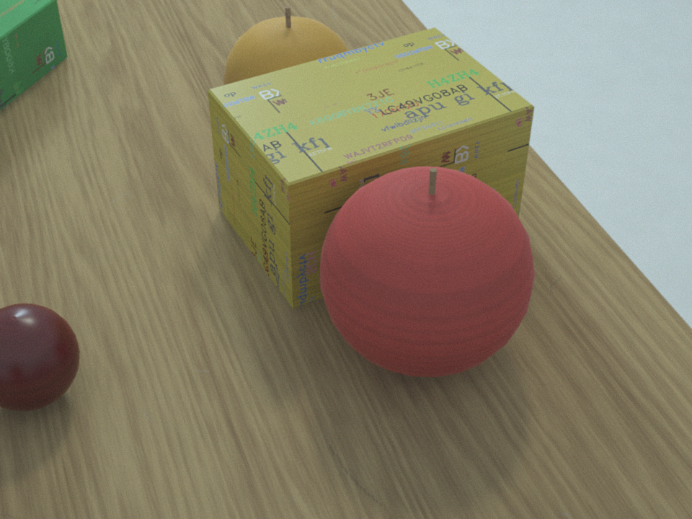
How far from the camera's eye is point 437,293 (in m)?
0.362

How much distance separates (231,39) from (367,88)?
7.39 inches

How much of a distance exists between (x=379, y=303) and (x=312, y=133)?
0.292ft

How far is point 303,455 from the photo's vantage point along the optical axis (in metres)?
0.382

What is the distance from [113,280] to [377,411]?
13.3 centimetres

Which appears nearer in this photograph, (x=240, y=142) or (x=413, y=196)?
(x=413, y=196)

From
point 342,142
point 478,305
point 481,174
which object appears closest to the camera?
point 478,305

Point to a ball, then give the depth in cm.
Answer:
(35, 357), 37.3 cm

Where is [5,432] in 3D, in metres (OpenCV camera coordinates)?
(-0.126, 0.064, 0.389)

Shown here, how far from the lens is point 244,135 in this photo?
16.69 inches

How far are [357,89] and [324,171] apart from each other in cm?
6.1

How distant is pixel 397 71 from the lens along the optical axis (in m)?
0.458

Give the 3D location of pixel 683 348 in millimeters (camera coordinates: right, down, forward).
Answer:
(136, 36, 423)

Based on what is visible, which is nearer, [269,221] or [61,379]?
[61,379]

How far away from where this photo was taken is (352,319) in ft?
1.243

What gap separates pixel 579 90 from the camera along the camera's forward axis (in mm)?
2087

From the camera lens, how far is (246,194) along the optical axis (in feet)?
1.464

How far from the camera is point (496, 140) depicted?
1.442 ft
